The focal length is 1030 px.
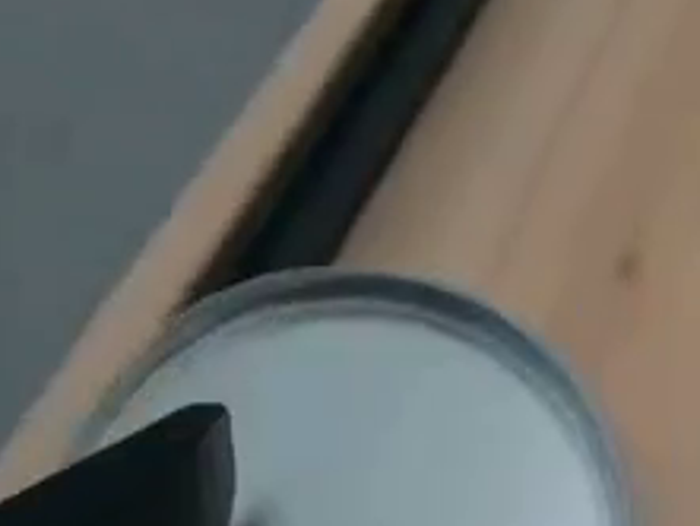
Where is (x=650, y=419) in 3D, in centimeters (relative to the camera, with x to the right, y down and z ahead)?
(6.7, 3.5, 22.1)

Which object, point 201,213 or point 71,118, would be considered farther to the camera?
point 71,118

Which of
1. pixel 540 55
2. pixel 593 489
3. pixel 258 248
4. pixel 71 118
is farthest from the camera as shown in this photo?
pixel 71 118

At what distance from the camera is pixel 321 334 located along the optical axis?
0.126m

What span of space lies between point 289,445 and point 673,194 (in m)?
0.163

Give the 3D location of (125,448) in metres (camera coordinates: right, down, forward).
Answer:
(-0.020, 0.016, 0.094)

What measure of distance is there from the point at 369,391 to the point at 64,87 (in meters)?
1.310

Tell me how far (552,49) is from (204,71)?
1.140 meters

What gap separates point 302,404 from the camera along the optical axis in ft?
0.401

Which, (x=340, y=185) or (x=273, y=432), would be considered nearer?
(x=273, y=432)

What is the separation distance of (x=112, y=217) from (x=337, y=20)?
1.039m

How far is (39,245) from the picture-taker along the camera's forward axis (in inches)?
48.89

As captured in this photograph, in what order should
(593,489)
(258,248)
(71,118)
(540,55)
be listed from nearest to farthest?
(593,489) → (258,248) → (540,55) → (71,118)

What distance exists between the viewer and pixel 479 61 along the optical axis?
27.2 cm

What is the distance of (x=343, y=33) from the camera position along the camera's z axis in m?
0.256

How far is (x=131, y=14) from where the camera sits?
4.667 feet

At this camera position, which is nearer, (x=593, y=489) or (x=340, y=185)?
(x=593, y=489)

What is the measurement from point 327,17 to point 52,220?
105.4 cm

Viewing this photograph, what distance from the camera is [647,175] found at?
10.00 inches

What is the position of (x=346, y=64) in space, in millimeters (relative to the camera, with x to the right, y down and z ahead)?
(0, -48, 252)

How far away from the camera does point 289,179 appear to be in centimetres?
23.8

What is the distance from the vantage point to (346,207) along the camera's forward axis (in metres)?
0.236

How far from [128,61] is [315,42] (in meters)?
1.175
